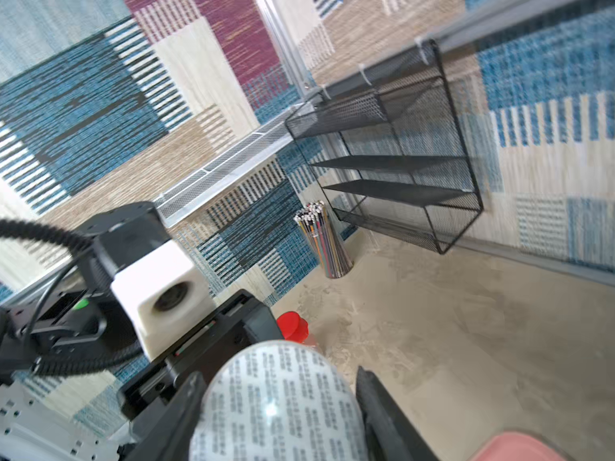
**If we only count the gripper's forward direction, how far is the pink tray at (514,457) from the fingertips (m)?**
around 0.110 m

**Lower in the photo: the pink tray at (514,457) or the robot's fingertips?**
the pink tray at (514,457)

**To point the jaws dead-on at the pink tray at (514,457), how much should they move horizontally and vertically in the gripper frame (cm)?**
right 26.4 cm / down 25.9 cm

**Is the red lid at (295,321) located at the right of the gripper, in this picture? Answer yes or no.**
yes

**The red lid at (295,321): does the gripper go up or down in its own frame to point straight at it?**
down

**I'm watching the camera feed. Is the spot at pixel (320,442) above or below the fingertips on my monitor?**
below

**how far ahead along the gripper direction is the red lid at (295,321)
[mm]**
around 335 mm

